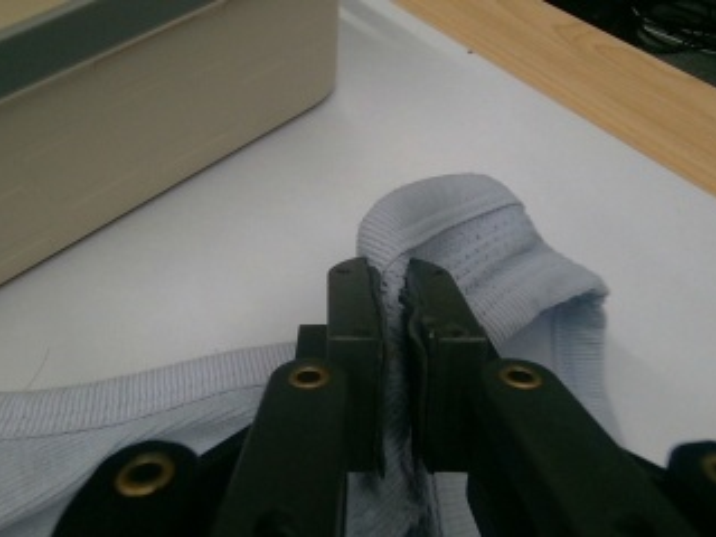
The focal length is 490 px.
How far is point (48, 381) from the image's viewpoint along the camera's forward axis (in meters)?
0.168

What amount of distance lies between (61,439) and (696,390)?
0.663 feet

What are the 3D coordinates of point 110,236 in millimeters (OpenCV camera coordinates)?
(-104, -14, 201)

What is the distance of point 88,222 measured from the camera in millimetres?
193

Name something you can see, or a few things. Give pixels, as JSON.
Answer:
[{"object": "ribbed band", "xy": [497, 240]}]

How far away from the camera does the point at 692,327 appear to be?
177mm

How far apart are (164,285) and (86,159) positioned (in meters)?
0.054

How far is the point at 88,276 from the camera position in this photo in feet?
0.627

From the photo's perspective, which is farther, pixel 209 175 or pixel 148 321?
pixel 209 175

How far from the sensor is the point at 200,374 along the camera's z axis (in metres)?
0.162

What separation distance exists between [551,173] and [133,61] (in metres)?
0.173

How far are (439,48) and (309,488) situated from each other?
26.5 cm

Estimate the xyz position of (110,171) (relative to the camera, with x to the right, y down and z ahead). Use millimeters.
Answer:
(-94, -37, 182)

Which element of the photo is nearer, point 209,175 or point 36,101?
point 36,101

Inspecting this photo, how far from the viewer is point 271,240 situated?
7.88 inches

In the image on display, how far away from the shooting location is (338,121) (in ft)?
0.777

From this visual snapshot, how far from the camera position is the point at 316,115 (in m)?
0.240

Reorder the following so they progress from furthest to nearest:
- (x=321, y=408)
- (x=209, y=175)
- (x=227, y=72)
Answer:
(x=209, y=175), (x=227, y=72), (x=321, y=408)
